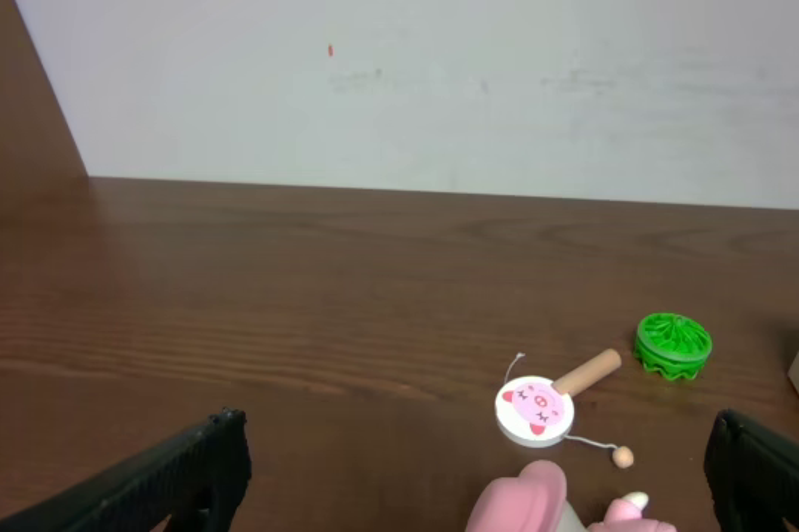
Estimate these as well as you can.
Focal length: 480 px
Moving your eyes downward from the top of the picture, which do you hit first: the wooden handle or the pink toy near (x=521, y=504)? the wooden handle
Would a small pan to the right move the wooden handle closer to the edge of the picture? no
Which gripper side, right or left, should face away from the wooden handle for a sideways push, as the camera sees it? left
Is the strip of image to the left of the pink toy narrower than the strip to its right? no
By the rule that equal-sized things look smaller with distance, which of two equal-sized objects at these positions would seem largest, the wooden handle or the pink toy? the pink toy
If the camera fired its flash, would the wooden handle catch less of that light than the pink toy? yes
